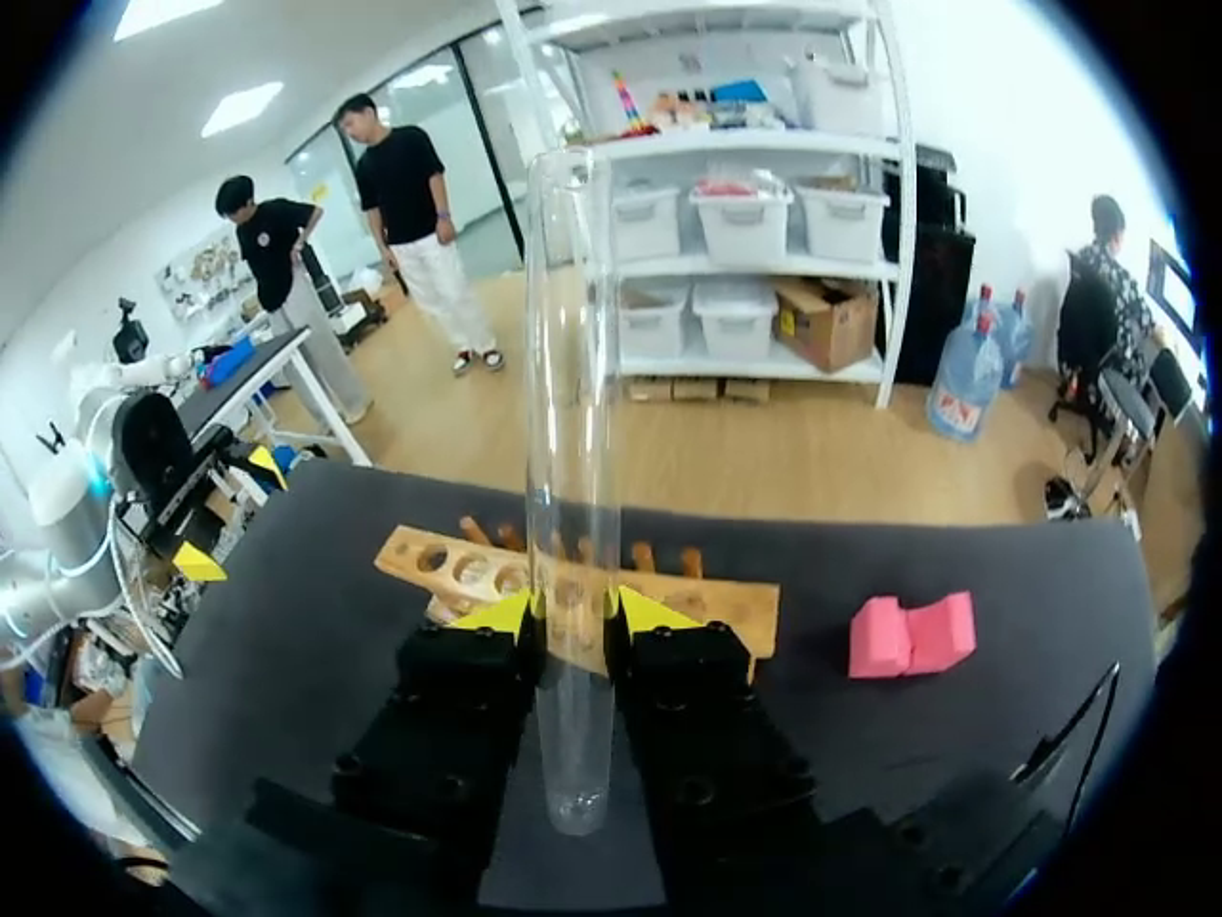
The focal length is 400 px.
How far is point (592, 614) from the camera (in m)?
0.10
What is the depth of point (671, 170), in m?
1.35
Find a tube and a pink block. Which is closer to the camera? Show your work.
Tube: at (569, 277), depth ≈ 9.9 cm
Pink block: at (881, 648), depth ≈ 16.2 cm
Compare the depths: 9.9 < 16.2
Closer to the camera: tube
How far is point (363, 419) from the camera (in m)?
2.19
